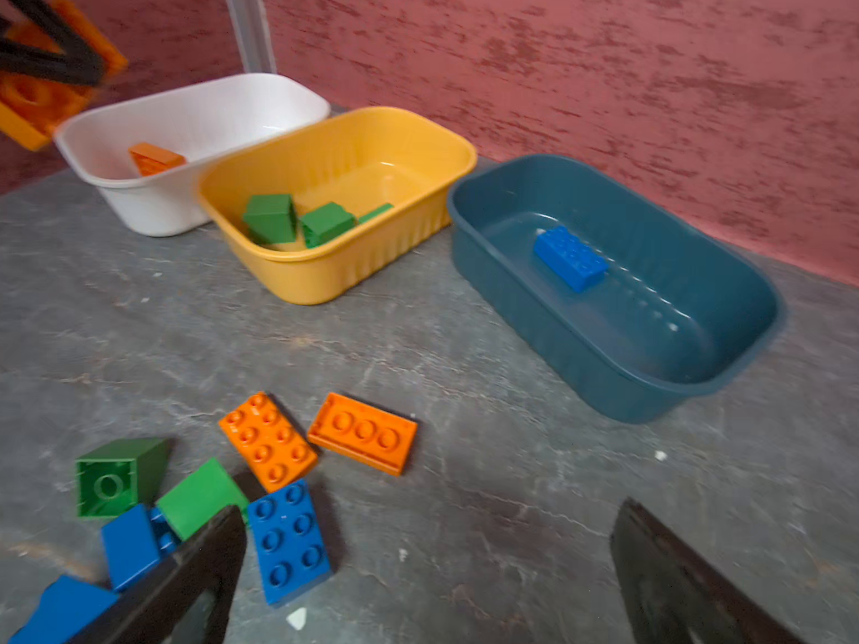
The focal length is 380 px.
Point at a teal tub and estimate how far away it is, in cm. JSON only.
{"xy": [618, 395], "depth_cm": 23.8}
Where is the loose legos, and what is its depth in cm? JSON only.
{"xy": [267, 441], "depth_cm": 24.0}
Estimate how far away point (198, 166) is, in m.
0.34
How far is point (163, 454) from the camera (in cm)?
23.3
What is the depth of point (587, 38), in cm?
39.3
